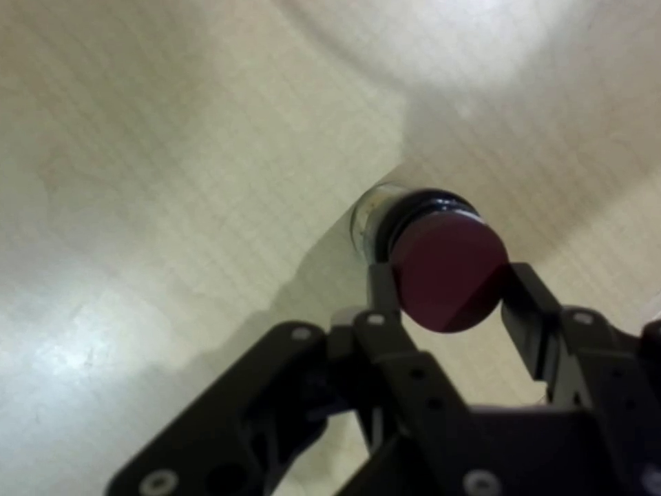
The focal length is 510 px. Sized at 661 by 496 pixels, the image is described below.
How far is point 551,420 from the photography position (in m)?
0.092

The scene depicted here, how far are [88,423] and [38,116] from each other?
149mm

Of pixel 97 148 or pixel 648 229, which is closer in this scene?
pixel 97 148

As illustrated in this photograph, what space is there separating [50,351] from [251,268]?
10.4 centimetres

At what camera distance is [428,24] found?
0.246 meters

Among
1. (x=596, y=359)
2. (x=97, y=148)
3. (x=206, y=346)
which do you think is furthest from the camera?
(x=206, y=346)

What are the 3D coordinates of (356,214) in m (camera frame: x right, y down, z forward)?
(0.013, -0.017, 0.250)

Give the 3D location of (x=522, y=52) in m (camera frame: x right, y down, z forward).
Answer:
(0.098, -0.100, 0.252)

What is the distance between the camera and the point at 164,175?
0.245m

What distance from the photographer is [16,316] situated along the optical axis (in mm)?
249

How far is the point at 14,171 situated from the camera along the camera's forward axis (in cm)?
23.8

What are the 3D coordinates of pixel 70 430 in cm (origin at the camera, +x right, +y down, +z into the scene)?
(-12.9, 9.1, 26.1)

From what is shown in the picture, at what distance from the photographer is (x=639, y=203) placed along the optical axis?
0.273 meters

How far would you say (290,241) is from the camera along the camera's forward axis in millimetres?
256

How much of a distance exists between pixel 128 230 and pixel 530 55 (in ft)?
0.715

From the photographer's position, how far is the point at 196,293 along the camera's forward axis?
0.840ft

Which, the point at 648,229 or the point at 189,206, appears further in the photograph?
the point at 648,229

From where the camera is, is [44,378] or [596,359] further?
[44,378]

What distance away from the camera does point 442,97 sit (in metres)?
0.252

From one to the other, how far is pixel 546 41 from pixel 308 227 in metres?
0.154

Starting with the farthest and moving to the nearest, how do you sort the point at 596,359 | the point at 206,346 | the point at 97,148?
the point at 206,346, the point at 97,148, the point at 596,359

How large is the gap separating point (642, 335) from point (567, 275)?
0.165m

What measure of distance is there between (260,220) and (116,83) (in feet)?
0.293
